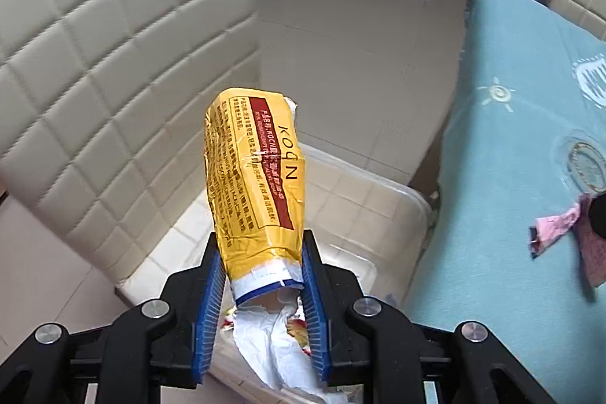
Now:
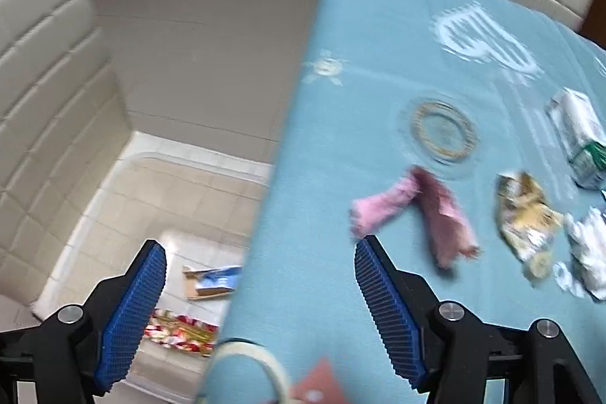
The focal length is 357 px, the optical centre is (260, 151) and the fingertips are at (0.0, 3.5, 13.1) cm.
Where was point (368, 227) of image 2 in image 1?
[546, 244]
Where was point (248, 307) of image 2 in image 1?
[445, 306]
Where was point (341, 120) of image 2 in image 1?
[516, 144]
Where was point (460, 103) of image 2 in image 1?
[600, 146]
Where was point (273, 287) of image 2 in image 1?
[469, 289]
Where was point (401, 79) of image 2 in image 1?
[556, 116]
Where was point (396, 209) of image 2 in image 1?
[564, 231]
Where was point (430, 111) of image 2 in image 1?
[579, 149]
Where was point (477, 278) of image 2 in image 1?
out of view
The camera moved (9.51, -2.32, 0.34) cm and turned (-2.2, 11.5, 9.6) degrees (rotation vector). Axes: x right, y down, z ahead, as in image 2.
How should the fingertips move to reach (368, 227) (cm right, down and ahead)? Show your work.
Same point in image 1: (546, 244)
Lens distortion: too large to triangulate
Depth ≈ 21.4 cm
Right of the camera ≈ 6.8 cm
Down from the camera ≈ 4.8 cm
From the fingertips = (right, down, depth) − fingertips = (6.8, 4.8, 21.4) − (0.0, 3.5, 13.1) = (6.8, 1.3, 8.3) cm
Between the fingers? no
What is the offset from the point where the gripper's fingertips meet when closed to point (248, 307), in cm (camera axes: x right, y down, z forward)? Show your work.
Same point in image 1: (445, 306)
Lens distortion: too large to triangulate
Depth ≈ 20.0 cm
Right of the camera ≈ -0.8 cm
Down from the camera ≈ 9.4 cm
From the fingertips = (right, down, depth) − fingertips = (-0.8, 9.4, 20.0) − (0.0, 3.5, 13.1) = (-0.8, 5.9, 6.9) cm
Between the fingers? no
